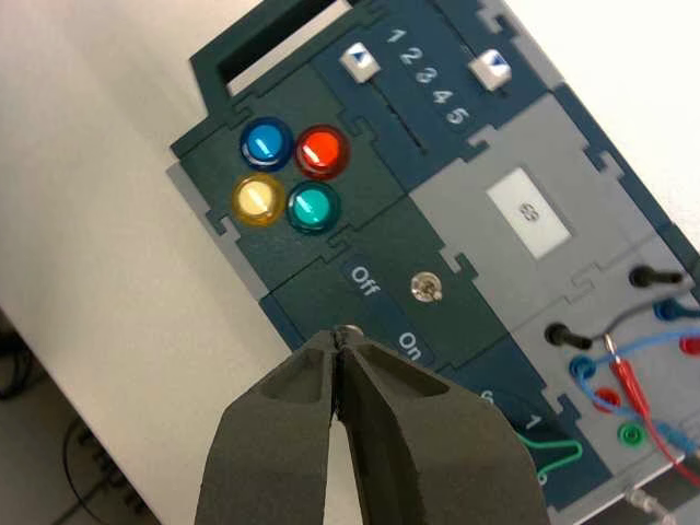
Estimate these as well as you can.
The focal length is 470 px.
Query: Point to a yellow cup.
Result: yellow cup not visible
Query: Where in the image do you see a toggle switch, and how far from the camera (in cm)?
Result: 426,287, 27.8 centimeters
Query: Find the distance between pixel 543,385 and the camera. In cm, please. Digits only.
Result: 27.8
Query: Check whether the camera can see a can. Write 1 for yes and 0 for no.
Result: 0
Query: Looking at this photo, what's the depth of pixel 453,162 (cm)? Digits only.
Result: 27.8
